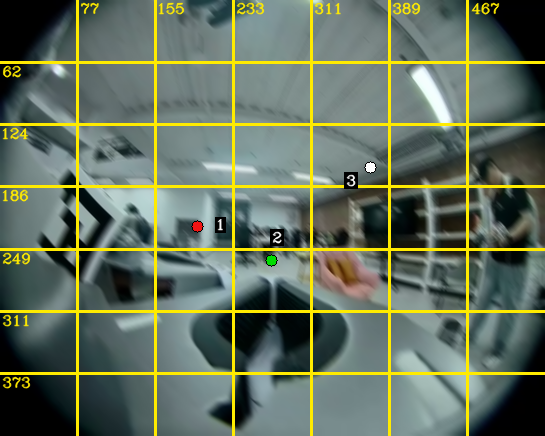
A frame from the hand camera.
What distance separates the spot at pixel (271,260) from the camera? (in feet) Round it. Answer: Approx. 14 ft
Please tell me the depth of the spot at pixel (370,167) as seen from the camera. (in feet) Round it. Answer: Approx. 9 ft
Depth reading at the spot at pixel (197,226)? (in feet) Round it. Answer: Approx. 13 ft
